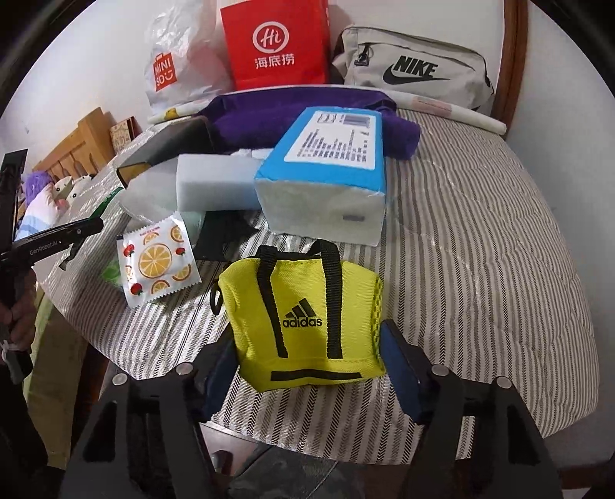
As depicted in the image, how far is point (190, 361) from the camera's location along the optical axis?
13.8cm

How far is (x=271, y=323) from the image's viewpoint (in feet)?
0.349

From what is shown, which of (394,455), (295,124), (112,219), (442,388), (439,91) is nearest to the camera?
(442,388)

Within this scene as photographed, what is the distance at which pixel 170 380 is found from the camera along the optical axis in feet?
0.211

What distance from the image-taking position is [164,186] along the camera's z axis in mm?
180

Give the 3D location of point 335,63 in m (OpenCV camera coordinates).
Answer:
(0.051, -0.447, 0.395)

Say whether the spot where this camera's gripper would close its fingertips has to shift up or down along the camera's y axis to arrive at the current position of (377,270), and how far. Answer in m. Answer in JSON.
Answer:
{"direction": "up", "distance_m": 0.030}

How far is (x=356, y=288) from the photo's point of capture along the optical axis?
4.49 inches

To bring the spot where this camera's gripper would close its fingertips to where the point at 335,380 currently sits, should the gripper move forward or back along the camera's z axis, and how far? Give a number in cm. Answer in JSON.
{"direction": "back", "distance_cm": 1.8}

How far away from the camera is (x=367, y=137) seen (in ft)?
0.574

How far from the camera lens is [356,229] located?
16.8 cm

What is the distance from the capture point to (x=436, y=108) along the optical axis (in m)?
0.351

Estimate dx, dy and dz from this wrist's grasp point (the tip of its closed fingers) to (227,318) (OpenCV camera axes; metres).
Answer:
(-0.062, 0.004, 0.028)

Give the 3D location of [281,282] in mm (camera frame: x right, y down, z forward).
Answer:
(-15, 10, 112)

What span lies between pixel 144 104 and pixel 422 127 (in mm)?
931

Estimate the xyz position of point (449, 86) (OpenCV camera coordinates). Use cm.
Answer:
(28.2, -36.2, 32.6)

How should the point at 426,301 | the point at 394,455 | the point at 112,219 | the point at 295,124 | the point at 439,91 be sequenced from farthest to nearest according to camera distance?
the point at 439,91, the point at 112,219, the point at 295,124, the point at 426,301, the point at 394,455

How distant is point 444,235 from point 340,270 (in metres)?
0.131

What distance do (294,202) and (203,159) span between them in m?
0.098

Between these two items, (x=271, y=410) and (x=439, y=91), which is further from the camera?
(x=439, y=91)

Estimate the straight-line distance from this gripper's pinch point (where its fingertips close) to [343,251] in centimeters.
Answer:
7.3

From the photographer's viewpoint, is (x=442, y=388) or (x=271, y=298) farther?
(x=271, y=298)

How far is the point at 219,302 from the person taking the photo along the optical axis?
16.4cm

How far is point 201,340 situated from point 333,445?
4.39 inches

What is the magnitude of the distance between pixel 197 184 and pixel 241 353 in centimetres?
13.2

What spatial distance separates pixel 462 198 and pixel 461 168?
75 millimetres

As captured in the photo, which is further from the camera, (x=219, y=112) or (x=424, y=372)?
(x=219, y=112)
